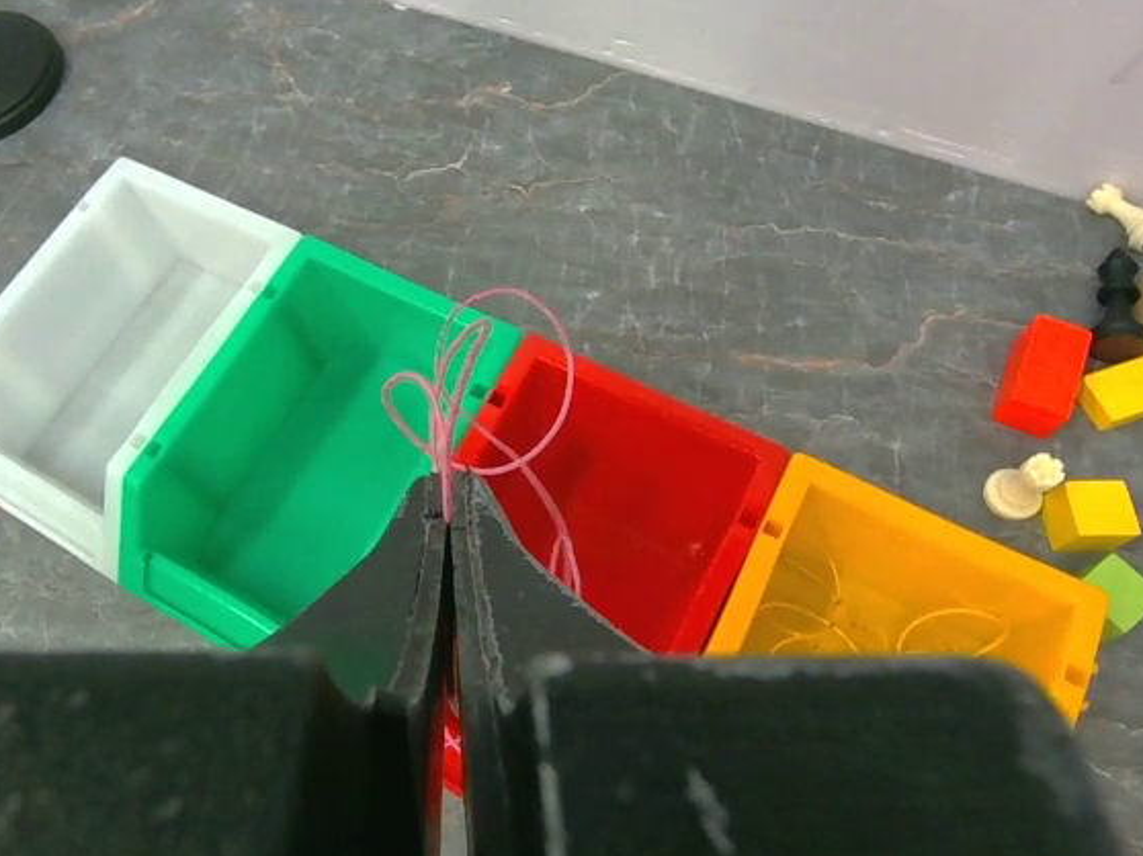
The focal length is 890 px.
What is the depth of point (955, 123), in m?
0.482
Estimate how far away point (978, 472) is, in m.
0.420
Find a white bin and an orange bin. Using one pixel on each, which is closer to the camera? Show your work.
White bin: pixel (74, 367), depth ≈ 48.4 cm
Orange bin: pixel (869, 578), depth ≈ 38.6 cm
Depths: 38.6 < 48.4
Closer to the camera: orange bin
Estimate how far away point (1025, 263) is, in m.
0.465
